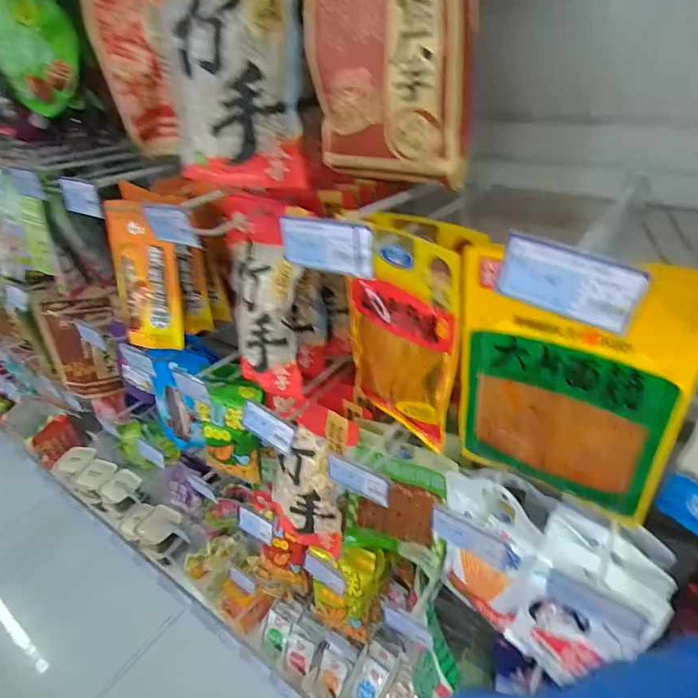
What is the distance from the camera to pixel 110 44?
1.985 feet

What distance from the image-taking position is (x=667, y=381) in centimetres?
36.4

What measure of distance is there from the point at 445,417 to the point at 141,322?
461mm

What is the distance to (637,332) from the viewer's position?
0.36m

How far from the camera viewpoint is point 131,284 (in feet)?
2.36

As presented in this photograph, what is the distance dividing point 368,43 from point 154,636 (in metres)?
1.70

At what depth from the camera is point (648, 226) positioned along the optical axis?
0.58m

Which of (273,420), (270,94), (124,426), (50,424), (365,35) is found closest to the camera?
(365,35)

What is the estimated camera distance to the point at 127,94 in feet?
2.08

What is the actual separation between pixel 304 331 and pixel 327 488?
0.767ft

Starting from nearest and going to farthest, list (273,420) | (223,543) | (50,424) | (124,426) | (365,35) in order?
(365,35), (273,420), (124,426), (223,543), (50,424)

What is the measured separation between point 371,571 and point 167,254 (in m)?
0.60

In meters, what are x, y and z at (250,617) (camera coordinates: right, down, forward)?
(-0.263, 0.722, 1.289)

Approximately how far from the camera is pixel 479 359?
1.544 ft

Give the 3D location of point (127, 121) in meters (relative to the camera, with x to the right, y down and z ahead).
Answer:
(-0.301, -0.310, 0.660)

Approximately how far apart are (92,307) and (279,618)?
0.88m

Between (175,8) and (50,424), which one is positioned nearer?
(175,8)

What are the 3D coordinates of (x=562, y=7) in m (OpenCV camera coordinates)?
(0.236, -0.375, 0.516)

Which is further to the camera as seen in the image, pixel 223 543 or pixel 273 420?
pixel 223 543

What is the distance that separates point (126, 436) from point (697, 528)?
1146 millimetres

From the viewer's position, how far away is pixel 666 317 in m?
0.34

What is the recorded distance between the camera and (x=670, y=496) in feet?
1.46

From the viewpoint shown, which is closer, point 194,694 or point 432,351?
point 432,351
